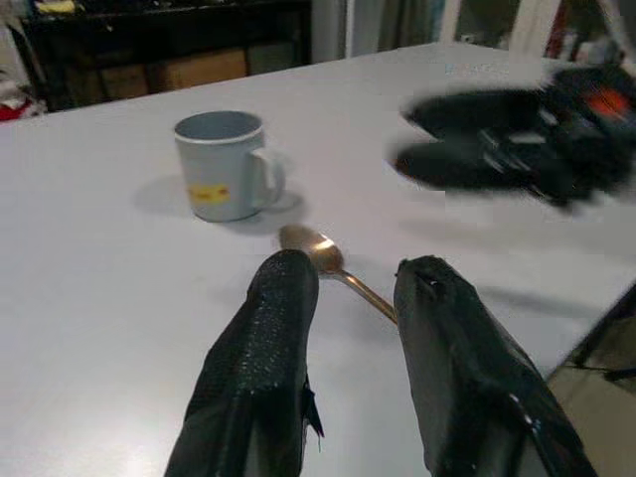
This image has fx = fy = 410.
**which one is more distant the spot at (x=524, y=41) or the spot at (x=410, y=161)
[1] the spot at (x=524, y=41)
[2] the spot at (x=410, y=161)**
1

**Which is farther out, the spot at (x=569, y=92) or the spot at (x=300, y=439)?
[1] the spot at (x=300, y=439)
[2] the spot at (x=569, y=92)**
2

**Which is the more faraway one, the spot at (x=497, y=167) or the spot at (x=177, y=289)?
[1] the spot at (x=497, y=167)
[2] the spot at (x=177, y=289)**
2

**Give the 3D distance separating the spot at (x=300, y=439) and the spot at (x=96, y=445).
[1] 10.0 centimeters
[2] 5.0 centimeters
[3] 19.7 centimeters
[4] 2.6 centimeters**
3

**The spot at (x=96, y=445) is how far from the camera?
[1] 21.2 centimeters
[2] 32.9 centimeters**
1

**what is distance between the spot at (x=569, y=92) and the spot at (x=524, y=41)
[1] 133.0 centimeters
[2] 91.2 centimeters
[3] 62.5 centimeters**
1

